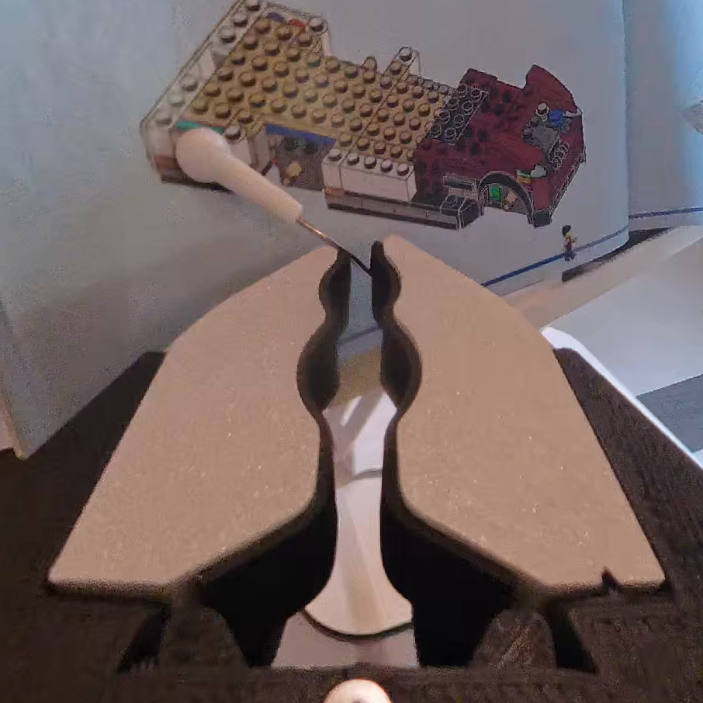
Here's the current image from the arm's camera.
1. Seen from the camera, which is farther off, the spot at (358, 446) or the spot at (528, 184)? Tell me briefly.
The spot at (358, 446) is farther.
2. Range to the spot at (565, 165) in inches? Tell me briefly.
Maybe 7.0 in.
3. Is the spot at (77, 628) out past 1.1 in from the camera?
yes
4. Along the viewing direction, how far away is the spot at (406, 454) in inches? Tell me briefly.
3.1 in.
